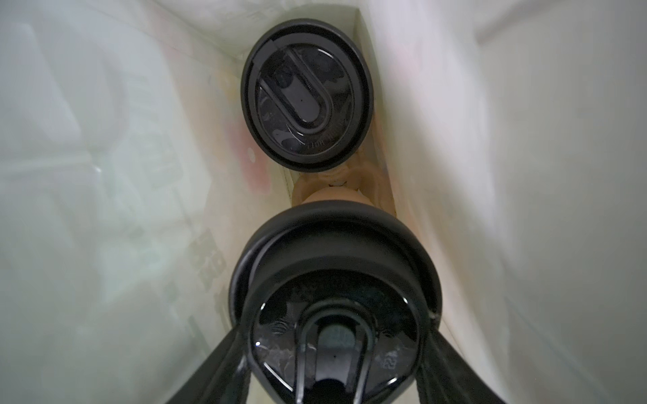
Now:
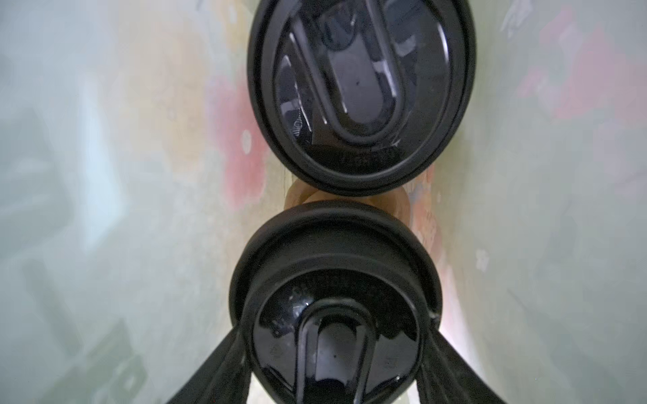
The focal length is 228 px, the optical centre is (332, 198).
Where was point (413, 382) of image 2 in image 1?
moved
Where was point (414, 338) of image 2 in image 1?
on the gripper
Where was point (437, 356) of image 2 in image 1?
on the gripper
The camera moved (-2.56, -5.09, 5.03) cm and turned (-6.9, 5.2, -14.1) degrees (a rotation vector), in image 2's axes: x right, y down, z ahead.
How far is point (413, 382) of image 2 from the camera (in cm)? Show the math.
Same point in image 1: it moved, so can't triangulate
Estimated depth ~ 7.8 cm
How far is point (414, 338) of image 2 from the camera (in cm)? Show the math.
Same point in image 1: it moves with the camera, so can't triangulate
Estimated depth ~ 7.3 cm
